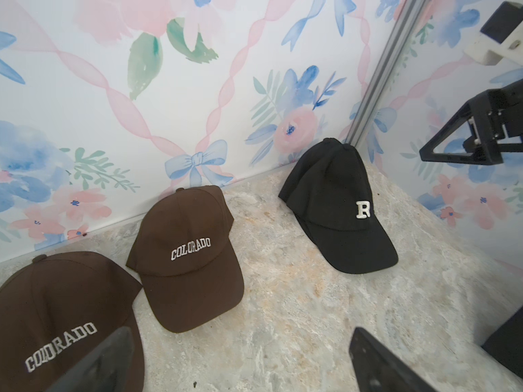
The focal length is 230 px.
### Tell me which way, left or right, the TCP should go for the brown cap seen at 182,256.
Hmm, left.

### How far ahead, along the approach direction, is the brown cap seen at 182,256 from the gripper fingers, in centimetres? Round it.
The brown cap seen at 182,256: 23 centimetres.

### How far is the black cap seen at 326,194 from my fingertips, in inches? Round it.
I'd put it at 16 inches.

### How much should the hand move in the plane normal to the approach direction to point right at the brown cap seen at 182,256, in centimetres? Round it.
Move 10 centimetres to the left and 15 centimetres down.

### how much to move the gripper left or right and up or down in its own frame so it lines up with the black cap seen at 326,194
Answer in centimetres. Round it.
Aligning the claw with the black cap seen at 326,194 in the tool frame takes 17 centimetres to the right and 10 centimetres down.

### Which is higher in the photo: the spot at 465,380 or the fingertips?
In the photo, the fingertips appear higher than the spot at 465,380.

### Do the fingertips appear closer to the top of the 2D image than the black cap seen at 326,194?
No.

